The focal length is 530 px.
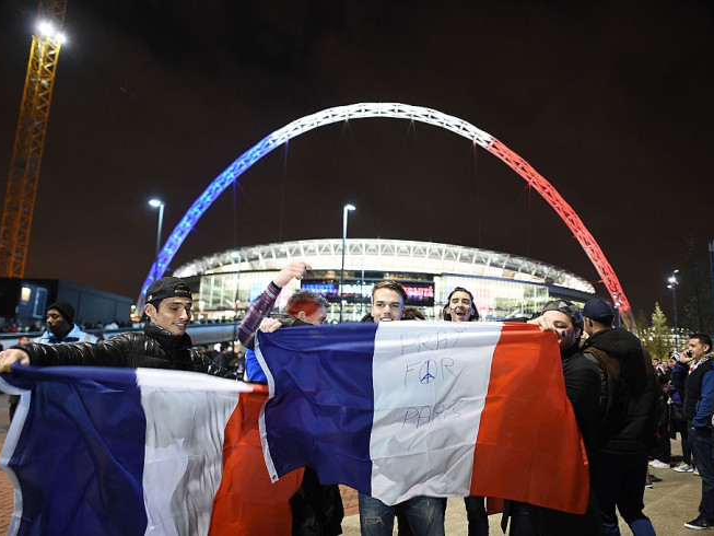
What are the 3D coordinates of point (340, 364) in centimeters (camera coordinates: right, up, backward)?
(-11, -66, -359)

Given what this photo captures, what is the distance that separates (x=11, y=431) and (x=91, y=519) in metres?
0.68

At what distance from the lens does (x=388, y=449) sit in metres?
3.34

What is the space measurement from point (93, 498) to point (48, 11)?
8039 centimetres

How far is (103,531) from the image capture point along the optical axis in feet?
9.77

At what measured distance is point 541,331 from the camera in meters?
3.49

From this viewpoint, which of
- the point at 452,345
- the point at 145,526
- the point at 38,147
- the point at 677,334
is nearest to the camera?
the point at 145,526

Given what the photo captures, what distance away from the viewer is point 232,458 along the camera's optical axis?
11.3ft

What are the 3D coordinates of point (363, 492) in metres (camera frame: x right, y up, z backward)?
(0.04, -1.42, -3.35)

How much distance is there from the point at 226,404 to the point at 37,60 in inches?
3017

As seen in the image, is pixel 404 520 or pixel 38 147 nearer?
pixel 404 520

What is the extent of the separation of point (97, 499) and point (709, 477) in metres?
6.21

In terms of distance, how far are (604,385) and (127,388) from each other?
10.4 ft

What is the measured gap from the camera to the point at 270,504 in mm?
3388

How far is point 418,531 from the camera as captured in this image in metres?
3.41

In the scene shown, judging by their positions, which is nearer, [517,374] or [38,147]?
[517,374]

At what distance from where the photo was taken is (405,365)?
3.54 metres

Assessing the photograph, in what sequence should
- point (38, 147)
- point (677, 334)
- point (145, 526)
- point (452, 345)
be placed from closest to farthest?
point (145, 526) → point (452, 345) → point (677, 334) → point (38, 147)

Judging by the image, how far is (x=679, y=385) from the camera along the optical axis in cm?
992

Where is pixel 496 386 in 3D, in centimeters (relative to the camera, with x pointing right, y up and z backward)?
(91, -78, -345)

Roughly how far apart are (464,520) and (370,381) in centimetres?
316

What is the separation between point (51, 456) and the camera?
3.05 meters
